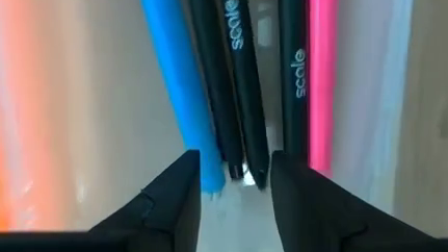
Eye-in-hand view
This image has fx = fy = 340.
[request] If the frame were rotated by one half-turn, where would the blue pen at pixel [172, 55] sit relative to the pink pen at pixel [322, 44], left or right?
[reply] Right
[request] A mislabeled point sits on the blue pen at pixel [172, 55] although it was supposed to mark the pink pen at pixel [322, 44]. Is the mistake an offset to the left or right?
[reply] Left
